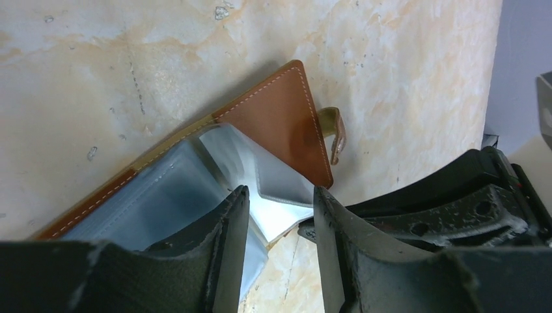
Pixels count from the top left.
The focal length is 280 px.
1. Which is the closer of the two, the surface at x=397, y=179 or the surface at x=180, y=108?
surface at x=180, y=108
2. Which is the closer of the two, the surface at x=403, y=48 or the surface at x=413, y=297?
surface at x=413, y=297
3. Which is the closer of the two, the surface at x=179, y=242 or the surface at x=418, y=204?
surface at x=179, y=242
